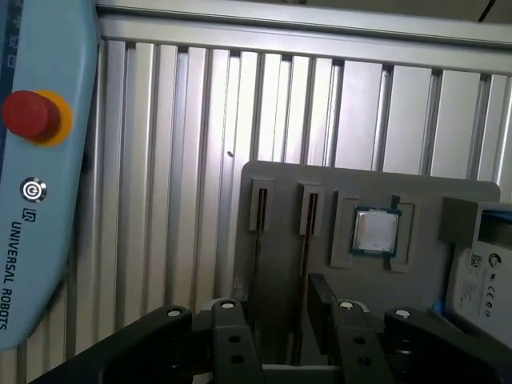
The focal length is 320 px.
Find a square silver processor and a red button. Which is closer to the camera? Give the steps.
Square silver processor: pixel (376, 228), depth ≈ 23.6 cm
Red button: pixel (30, 116), depth ≈ 19.1 cm
Comparison: 19.1 < 23.6
Closer to the camera: red button
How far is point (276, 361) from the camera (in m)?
0.25
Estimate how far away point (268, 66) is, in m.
0.24
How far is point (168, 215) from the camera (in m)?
0.25
